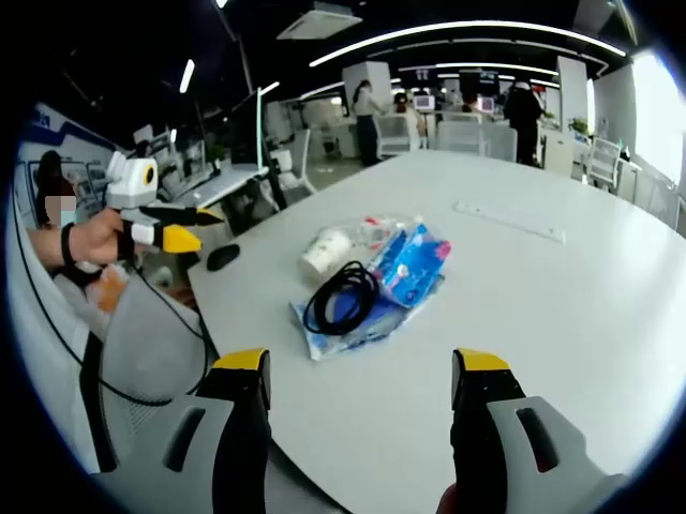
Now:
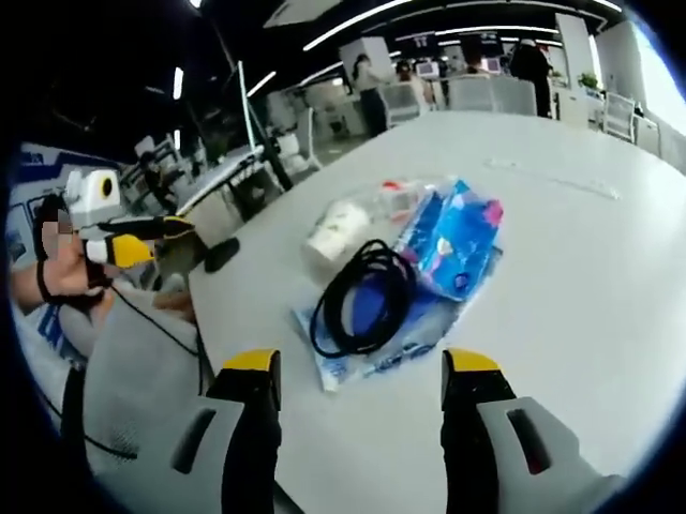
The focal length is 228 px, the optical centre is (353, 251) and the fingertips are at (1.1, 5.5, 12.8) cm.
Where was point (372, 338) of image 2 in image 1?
[346, 325]
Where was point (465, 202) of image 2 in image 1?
[423, 241]
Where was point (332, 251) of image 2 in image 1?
[322, 265]
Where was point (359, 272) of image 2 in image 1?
[340, 283]
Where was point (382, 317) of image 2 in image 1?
[353, 312]
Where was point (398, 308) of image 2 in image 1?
[365, 306]
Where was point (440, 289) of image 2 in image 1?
[395, 299]
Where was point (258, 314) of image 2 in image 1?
[258, 307]
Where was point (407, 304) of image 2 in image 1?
[372, 304]
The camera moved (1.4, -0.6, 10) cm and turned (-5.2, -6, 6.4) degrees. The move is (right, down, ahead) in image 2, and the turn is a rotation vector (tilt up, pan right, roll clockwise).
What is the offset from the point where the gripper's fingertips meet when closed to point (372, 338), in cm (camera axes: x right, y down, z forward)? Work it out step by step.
In image 1: (346, 325)
Lens distortion: small
Corrected for the turn = (346, 325) rotated by (5.2, 6, -6.4) degrees = (377, 302)
Disparity in y = 302 - 338 = -36 px
Pixels from centre = 302 - 251 = 51 px
Depth = (focal length · move down - pixels from centre · move ahead) / disparity = (228 · (-0.6) - 51 · 10) / (-36) = (-136.8 - 510) / (-36) = -646.8 / (-36) = 18.0 cm
Right of the camera ≈ 1.6 cm
Down from the camera ≈ 7.3 cm
From the fingertips = (right, down, depth) - fingertips = (1.6, 7.3, 18.0) - (1.1, 5.5, 12.8) = (0.5, 1.8, 5.2) cm
If I closed now, would that point be between the fingertips? no
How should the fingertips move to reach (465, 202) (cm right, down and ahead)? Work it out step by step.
In image 1: (423, 241)
Lens distortion: too large to triangulate
Depth by eye ≈ 24.1 cm
Right of the camera ≈ 13.3 cm
Down from the camera ≈ -5.7 cm
From the fingertips = (right, down, depth) - fingertips = (13.3, -5.7, 24.1) - (1.1, 5.5, 12.8) = (12.2, -11.2, 11.3) cm
If I closed now, would that point be between the fingertips? no
